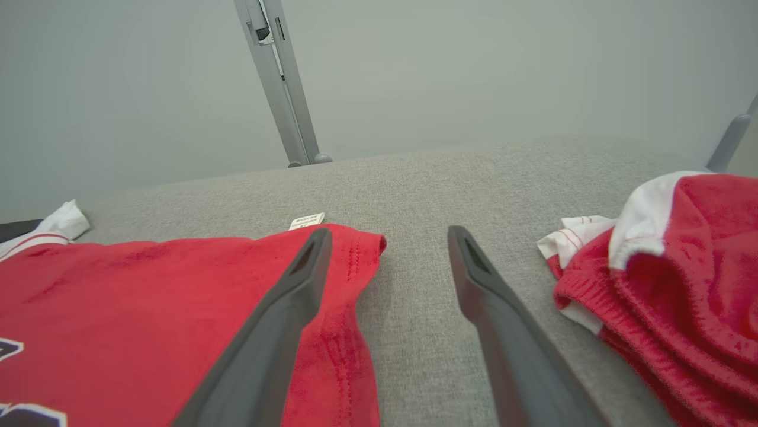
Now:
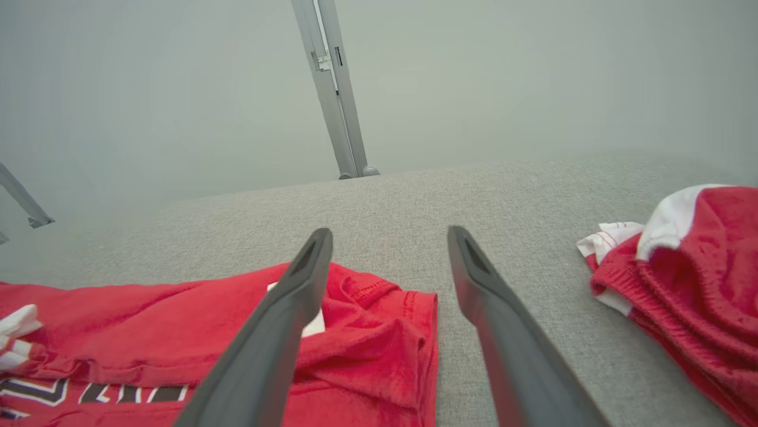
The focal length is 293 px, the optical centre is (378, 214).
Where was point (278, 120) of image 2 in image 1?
[214, 101]
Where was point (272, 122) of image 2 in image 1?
[207, 104]
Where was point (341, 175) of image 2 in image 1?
[290, 164]
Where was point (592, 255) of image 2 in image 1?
[555, 257]
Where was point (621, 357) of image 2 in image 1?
[591, 390]
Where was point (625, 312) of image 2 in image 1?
[595, 330]
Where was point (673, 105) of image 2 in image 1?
[626, 91]
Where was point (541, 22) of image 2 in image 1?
out of view
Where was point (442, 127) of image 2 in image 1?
[398, 111]
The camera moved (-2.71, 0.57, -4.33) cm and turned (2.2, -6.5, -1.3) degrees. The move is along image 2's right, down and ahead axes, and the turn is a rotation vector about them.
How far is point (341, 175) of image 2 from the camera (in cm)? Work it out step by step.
Match in image 1: (290, 164)
Lens distortion: small
Without the rotation = (290, 164) rotated by (-2.2, 6.5, 1.3) degrees = (327, 175)
Parallax in x = 327 - 341 = -14 px
Pixels from centre = 327 - 378 = -51 px
Depth = (focal length · move right - pixels from centre · move ahead) / parallax = (293 · (-2.71) - (-51) · (-4.33)) / (-14) = (-794.03 - 220.83) / (-14) = -1014.86 / (-14) = 72.5 cm
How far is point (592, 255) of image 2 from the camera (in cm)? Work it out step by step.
Match in image 1: (555, 257)
Lens distortion: small
Without the rotation = (555, 257) rotated by (-2.2, 6.5, 1.3) degrees = (604, 277)
Parallax in y = 277 - 255 = 22 px
Pixels from centre = 277 - 214 = 63 px
Depth = (focal length · move down - pixels from centre · move ahead) / parallax = (293 · 0.57 - 63 · (-4.33)) / 22 = (167.01 - (-272.79)) / 22 = 439.8 / 22 = 20.0 cm
